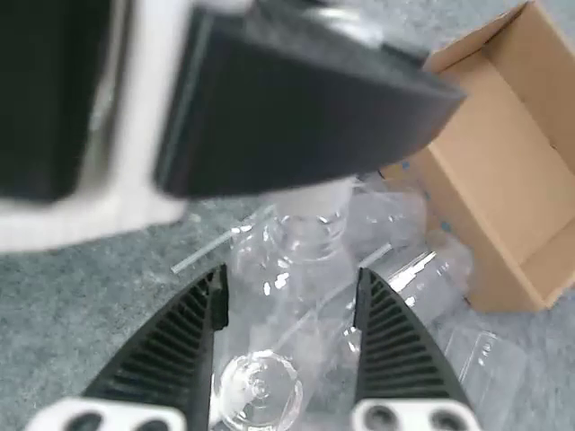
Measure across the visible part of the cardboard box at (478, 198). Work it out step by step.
True size ≈ 19.0 cm
Endpoints: (478, 30), (478, 309)
Apparent size = 309 - 30 = 279 px
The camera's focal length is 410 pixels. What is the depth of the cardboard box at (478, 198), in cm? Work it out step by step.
Distance = focal length * true size / apparent size = 410 * 19.0 / 279 = 27.9 cm
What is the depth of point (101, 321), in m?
0.212
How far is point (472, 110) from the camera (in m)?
0.313
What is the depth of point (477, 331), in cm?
26.5
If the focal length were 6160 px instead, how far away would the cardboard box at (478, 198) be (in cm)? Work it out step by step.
Distance = focal length * true size / apparent size = 6160 * 19.0 / 279 = 419.5 cm
